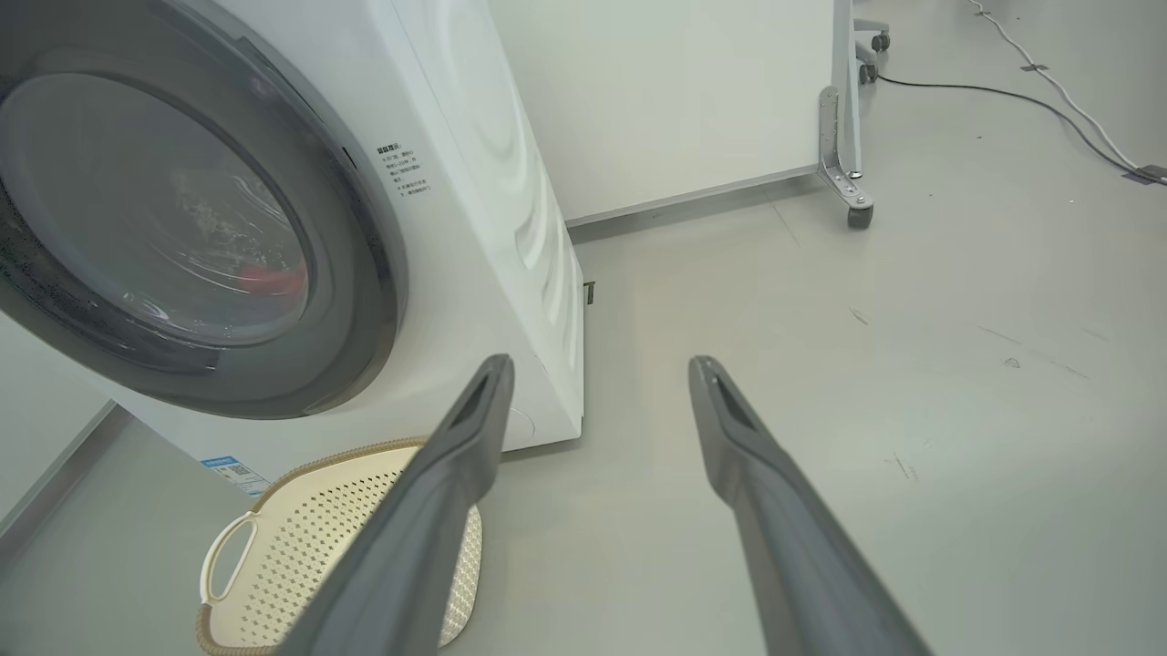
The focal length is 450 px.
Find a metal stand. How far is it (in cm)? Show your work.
Pixel: (832, 174)
Opposite edges: (820, 108), (859, 229)
Apparent span = sqrt((859 - 820)^2 + (229 - 108)^2) = 127 px
Real span: about 26.1 cm
Distance from the camera = focal length * real span / apparent span = 450 * 26.1 / 127 = 92.5 cm
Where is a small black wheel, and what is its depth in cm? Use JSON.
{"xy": [857, 215], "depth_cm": 84.2}
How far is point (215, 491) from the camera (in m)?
0.796
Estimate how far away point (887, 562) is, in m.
0.435
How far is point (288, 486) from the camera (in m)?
0.570
